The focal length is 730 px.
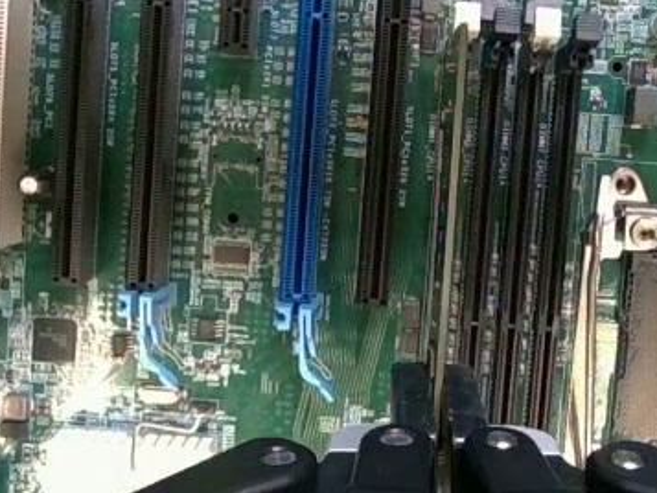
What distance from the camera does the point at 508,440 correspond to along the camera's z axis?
0.379 ft

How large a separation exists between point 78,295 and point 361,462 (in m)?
0.12

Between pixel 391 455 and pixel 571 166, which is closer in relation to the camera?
pixel 391 455

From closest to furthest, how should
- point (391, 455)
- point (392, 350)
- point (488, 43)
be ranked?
point (391, 455), point (488, 43), point (392, 350)

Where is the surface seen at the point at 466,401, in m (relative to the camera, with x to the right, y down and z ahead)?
(0.026, 0.029, 0.138)

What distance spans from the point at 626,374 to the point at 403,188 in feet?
0.27

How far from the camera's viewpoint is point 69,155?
0.19m

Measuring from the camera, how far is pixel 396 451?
4.36 inches

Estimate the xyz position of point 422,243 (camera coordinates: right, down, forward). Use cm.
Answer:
(2.6, -0.1, 19.9)

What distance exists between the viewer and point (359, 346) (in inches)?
7.99

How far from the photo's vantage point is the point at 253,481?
10.0cm

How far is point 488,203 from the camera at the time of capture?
0.19 metres

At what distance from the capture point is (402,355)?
0.665 ft

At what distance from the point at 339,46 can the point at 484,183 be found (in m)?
0.05

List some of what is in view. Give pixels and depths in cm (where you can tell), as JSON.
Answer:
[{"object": "blue connector strip", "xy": [306, 126], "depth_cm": 19.1}, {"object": "ram", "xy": [448, 194]}]

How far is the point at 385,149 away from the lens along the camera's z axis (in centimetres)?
19.0

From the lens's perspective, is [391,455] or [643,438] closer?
[391,455]
